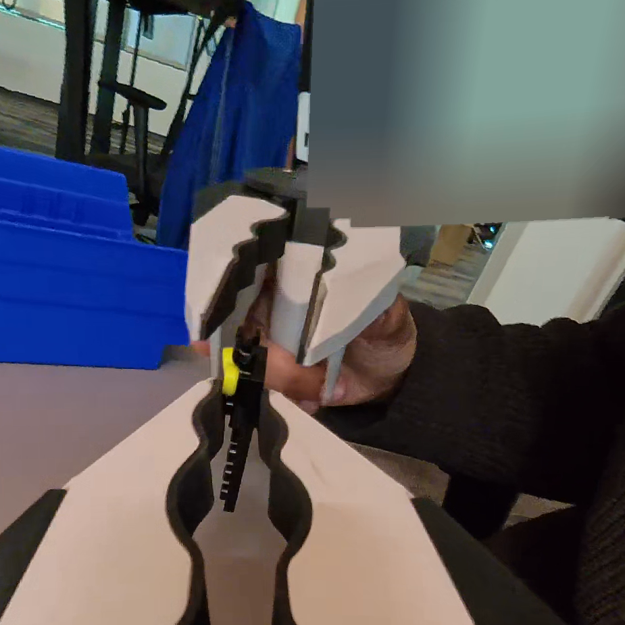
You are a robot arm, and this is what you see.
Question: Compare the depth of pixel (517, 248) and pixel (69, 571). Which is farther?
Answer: Probably pixel (517, 248).

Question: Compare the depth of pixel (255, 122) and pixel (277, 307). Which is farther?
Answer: Probably pixel (255, 122).

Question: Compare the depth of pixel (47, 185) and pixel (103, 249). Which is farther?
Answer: Probably pixel (47, 185).

